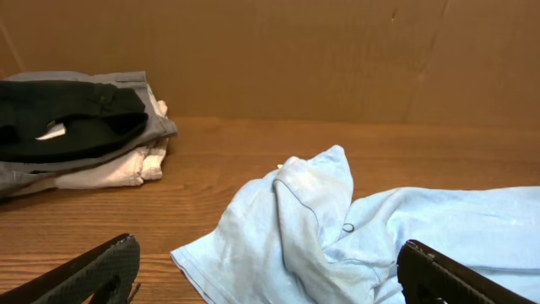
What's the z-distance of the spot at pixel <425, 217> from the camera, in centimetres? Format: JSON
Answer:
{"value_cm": 35.6}
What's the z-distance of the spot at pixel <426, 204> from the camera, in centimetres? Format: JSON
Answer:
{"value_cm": 37.5}
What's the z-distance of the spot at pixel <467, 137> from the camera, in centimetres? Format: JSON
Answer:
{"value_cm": 59.9}
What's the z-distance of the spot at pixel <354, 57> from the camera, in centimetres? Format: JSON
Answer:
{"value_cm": 55.5}
